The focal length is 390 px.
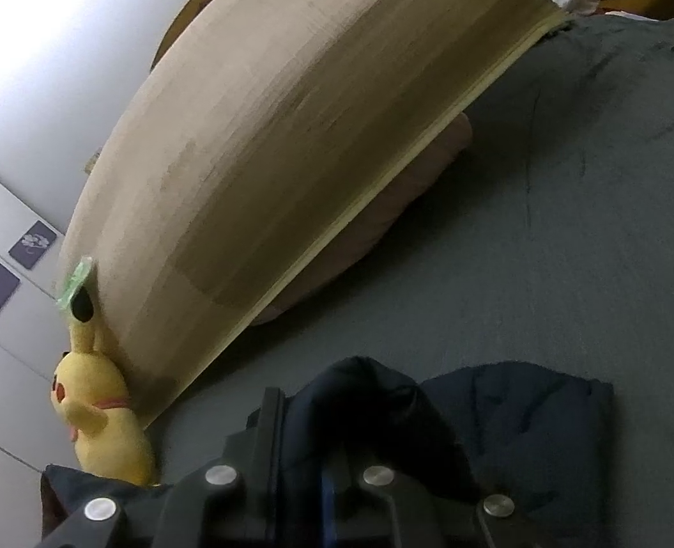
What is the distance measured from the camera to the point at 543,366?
0.932 ft

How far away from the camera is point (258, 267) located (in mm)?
542

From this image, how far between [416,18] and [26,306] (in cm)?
184.9

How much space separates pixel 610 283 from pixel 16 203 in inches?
92.86

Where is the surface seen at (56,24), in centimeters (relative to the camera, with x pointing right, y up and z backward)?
(-124.1, 119.7, -118.9)

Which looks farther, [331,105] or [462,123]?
[462,123]

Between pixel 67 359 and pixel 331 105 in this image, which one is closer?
pixel 331 105

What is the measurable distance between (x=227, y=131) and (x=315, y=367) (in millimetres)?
328

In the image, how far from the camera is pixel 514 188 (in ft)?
1.451

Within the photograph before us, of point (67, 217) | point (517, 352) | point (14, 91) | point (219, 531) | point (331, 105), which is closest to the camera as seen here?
point (219, 531)

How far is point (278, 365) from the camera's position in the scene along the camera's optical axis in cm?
56.7

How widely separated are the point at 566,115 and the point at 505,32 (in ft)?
0.513

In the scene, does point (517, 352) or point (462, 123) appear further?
point (462, 123)

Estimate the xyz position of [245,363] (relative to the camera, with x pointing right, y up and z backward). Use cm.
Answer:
(-15.5, -15.2, -64.3)

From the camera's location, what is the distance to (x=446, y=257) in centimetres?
46.1

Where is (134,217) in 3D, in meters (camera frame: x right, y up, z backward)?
(-0.329, 0.097, -0.578)

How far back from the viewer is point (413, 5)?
0.358 metres

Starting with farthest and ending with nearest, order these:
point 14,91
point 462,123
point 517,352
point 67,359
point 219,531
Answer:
1. point 14,91
2. point 67,359
3. point 462,123
4. point 517,352
5. point 219,531

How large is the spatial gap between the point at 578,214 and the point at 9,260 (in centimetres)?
208.1

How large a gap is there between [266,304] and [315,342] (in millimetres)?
96

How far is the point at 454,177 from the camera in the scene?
1.814 feet

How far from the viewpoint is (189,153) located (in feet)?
1.659

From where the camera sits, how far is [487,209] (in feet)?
1.501
